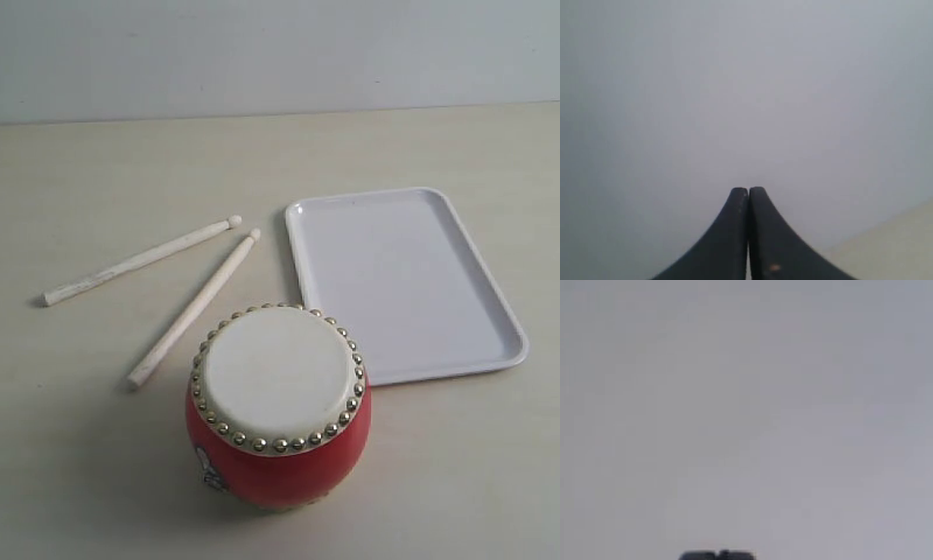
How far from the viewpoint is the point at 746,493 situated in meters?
0.68

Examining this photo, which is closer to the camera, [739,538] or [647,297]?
[647,297]

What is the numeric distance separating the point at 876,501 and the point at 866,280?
0.23 m

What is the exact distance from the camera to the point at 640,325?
639 mm

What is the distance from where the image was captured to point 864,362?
671mm

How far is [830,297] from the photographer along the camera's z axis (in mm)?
657

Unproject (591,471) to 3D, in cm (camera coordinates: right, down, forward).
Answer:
(-16.0, 5.3, 64.9)

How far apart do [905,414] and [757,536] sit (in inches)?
8.00

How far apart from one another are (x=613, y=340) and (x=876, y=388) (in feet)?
0.91

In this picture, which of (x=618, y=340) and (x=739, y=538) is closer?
(x=618, y=340)

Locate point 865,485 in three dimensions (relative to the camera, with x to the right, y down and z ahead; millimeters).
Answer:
(128, 71, 691)

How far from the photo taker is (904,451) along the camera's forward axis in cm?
68.6

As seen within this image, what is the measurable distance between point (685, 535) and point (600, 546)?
90mm

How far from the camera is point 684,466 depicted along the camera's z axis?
0.67 metres

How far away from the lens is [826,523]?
0.69 m

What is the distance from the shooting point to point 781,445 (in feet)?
2.22

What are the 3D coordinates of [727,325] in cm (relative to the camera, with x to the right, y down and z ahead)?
(-2.0, -9.7, 65.2)

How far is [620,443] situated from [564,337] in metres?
0.12

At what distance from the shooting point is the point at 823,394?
674mm

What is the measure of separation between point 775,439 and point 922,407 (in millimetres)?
159
